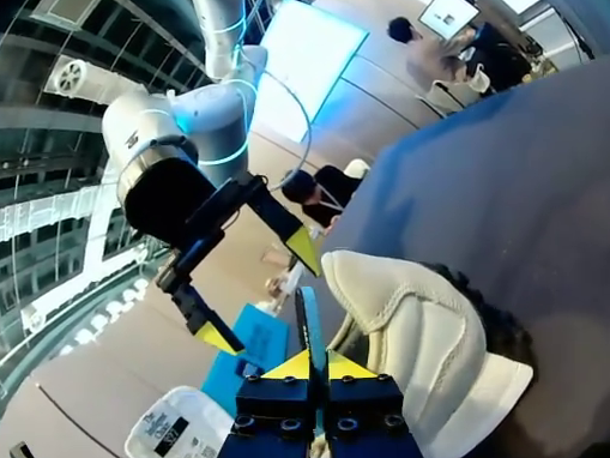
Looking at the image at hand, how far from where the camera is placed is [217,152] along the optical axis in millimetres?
349

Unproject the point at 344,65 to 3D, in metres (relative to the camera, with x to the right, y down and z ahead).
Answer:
(0.249, -1.134, 1.470)

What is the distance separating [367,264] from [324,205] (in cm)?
154.8

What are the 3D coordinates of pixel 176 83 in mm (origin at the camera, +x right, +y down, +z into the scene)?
(-2862, -3296, 4446)

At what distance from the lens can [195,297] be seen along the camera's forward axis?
197 millimetres

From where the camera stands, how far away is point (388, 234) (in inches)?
15.70

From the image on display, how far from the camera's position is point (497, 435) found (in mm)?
67

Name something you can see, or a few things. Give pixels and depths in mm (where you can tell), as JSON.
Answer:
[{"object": "shoe", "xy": [418, 333], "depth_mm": 87}, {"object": "insole", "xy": [308, 321]}]

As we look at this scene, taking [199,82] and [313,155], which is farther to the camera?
[199,82]

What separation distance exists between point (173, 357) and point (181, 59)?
18.149ft

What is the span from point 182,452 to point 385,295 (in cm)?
16.4

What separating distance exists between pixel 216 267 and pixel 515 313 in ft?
9.154

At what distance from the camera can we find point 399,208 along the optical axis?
41.8 cm

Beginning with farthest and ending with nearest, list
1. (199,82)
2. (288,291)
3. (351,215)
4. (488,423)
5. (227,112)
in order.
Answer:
(199,82) → (288,291) → (351,215) → (227,112) → (488,423)

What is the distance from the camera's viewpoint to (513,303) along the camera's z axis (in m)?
0.117

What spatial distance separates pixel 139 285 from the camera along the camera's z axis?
5.124 metres

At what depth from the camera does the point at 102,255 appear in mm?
4388

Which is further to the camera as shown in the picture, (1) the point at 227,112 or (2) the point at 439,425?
(1) the point at 227,112
